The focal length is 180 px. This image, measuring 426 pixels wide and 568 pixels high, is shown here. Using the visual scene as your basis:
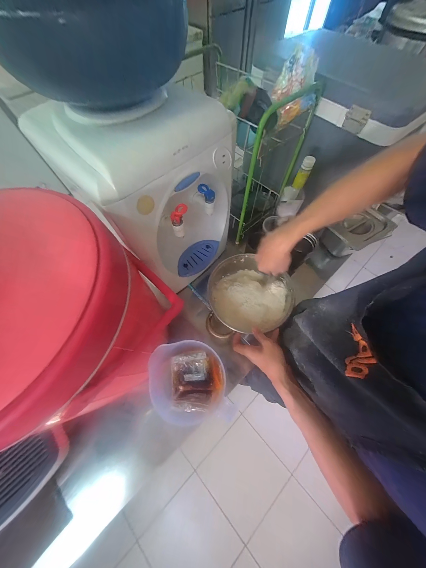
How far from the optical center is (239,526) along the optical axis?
41.75 inches

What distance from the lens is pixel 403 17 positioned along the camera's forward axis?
2.920 feet

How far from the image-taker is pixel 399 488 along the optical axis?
0.638ft

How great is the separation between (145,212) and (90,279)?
0.153m

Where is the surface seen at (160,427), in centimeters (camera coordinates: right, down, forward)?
(-33.9, 92.2, 117.0)

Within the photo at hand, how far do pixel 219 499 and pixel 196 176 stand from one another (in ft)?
5.582

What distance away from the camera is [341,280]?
174.3 centimetres

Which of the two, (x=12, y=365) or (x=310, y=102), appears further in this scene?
(x=310, y=102)

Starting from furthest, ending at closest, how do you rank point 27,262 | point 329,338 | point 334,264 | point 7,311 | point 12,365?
point 334,264, point 329,338, point 27,262, point 7,311, point 12,365

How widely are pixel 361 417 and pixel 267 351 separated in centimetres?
19.3

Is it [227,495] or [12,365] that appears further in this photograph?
[227,495]

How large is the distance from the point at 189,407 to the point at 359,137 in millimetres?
789

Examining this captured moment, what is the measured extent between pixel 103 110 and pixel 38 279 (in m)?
0.270

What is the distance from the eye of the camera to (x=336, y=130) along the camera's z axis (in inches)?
20.31

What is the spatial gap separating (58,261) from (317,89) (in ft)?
2.159

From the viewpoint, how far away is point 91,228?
244 mm

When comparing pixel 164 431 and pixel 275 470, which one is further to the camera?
pixel 275 470

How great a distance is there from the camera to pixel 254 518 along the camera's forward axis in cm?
112.3

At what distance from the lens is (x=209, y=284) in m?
0.581

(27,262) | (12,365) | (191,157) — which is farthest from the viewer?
(191,157)

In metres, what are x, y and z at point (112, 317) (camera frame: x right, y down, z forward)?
(-0.138, 0.046, 0.250)

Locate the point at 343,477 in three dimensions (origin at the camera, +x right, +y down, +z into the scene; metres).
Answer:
(0.194, 0.288, 0.271)

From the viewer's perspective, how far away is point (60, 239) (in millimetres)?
235
